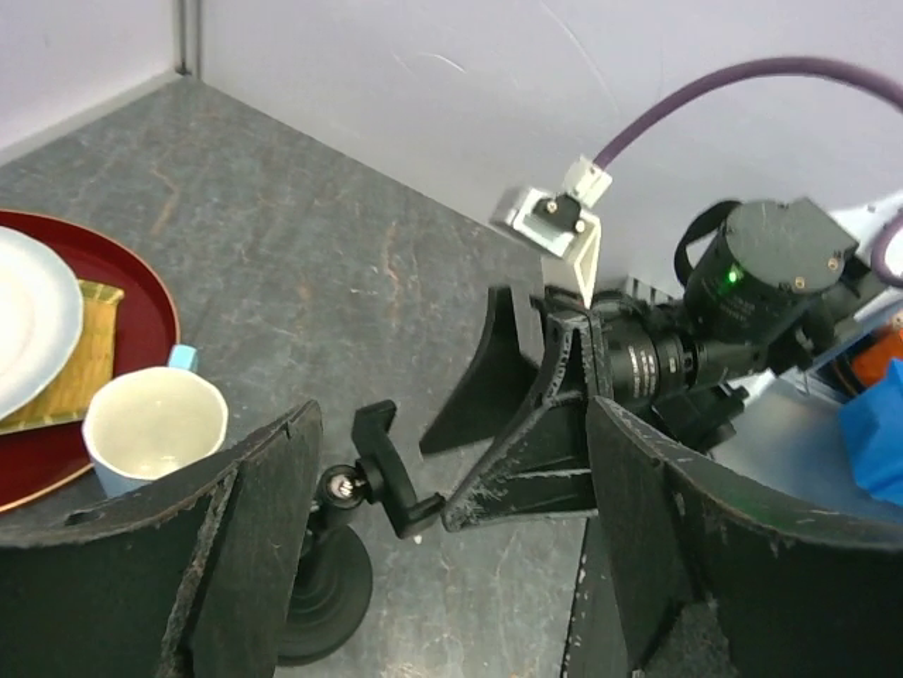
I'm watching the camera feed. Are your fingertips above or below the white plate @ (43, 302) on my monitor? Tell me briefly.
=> In the frame, the fingertips are below the white plate @ (43, 302).
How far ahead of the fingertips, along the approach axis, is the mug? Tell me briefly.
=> 0.106 metres in the pointing direction.
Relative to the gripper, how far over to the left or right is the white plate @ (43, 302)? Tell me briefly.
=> Looks like 0.323 metres to the left.
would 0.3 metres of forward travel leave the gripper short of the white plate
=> nope
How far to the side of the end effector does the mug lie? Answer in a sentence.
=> I'd say 0.194 metres to the left.
